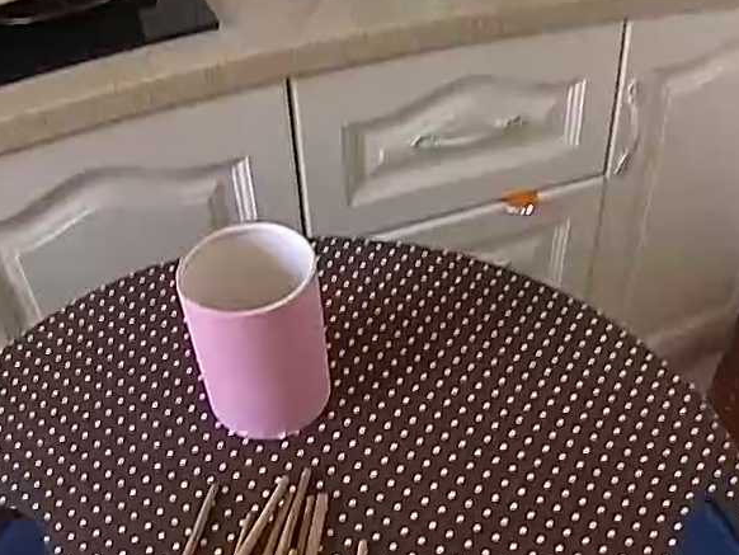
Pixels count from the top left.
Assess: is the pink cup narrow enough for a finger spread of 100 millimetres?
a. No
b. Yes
b
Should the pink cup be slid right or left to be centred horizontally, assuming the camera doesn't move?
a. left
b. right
b
